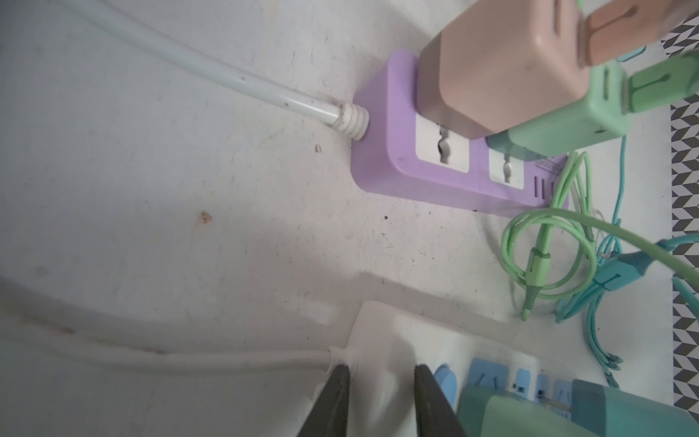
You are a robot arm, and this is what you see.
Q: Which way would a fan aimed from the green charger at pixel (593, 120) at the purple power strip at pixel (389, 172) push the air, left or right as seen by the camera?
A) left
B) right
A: A
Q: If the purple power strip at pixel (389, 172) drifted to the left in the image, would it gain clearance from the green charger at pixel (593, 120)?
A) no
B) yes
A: B
